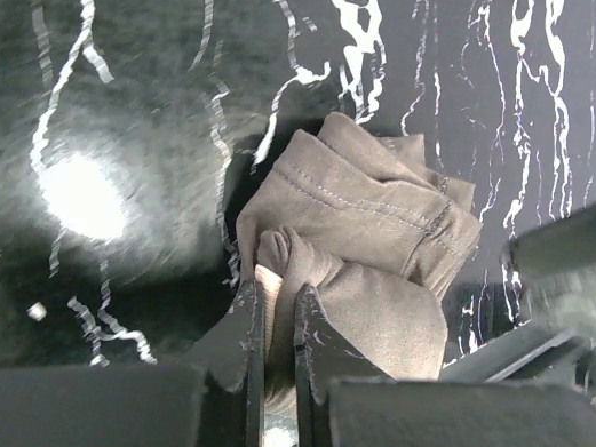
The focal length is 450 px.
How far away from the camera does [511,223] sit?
269mm

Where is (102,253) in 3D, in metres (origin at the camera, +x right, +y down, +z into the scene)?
(-0.058, 0.009, 0.131)

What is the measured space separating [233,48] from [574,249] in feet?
0.511

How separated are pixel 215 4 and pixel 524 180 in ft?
0.697

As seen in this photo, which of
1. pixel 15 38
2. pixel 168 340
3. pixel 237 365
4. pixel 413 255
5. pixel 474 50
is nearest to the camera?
pixel 237 365

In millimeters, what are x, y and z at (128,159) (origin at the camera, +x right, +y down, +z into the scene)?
(-51, -19, 134)

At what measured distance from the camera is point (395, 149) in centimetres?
18.8

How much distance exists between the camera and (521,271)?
205mm

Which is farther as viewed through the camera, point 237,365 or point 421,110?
point 421,110

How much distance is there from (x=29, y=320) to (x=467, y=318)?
0.215 m

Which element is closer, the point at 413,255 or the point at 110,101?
the point at 110,101

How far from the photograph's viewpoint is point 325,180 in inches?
6.09

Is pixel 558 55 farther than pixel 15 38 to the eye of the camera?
Yes

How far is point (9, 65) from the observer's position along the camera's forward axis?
0.375 feet

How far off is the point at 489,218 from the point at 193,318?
180mm

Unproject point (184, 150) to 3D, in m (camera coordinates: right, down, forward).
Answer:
(-0.036, -0.023, 0.144)

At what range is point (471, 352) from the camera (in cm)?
25.5

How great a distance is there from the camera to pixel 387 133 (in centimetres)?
19.9

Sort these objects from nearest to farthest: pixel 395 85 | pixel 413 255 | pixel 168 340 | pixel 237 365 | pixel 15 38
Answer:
pixel 237 365
pixel 15 38
pixel 168 340
pixel 413 255
pixel 395 85

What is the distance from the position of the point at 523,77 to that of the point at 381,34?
0.391 feet

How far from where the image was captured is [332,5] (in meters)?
0.176

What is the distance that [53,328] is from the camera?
124mm
